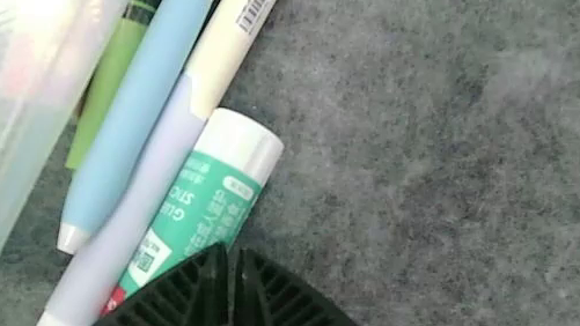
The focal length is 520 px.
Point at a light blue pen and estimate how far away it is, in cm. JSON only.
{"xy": [149, 71], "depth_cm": 12.8}
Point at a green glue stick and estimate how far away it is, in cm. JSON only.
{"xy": [200, 207], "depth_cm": 12.3}
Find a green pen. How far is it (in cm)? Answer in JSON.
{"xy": [105, 83], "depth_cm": 13.0}
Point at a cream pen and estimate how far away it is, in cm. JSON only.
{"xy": [235, 17], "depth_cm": 13.2}
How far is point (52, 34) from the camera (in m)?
0.13
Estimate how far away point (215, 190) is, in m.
0.12
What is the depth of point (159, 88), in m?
0.13
